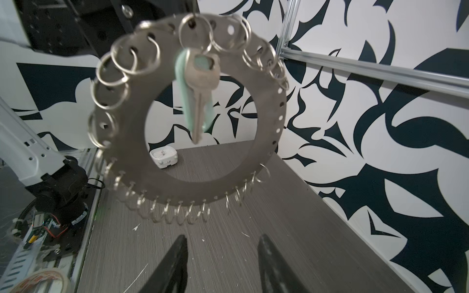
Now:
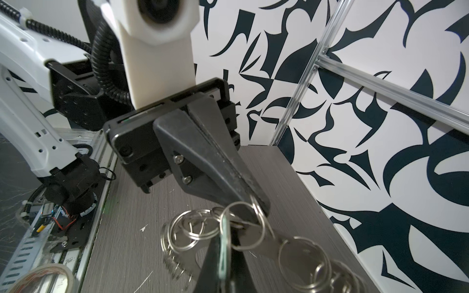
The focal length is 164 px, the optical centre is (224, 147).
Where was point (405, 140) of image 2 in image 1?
[364, 104]
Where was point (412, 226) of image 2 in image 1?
[386, 180]
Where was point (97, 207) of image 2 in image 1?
[88, 215]
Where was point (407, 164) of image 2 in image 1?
[370, 125]
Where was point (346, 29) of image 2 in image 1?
[300, 22]
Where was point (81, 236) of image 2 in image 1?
[74, 242]
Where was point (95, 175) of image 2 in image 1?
[84, 179]
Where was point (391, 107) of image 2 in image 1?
[347, 78]
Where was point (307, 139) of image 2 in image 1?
[286, 126]
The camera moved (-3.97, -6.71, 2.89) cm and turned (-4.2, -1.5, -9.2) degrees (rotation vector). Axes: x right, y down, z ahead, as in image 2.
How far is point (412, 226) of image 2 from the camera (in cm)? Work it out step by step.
Same point in image 1: (386, 180)
Lens distortion: small, but non-square pixels can throw off triangulation
Depth ≈ 42.2 cm
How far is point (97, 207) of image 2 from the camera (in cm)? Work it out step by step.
Same point in image 1: (88, 215)
Lens distortion: small, but non-square pixels can throw off triangulation
Depth ≈ 42.4 cm
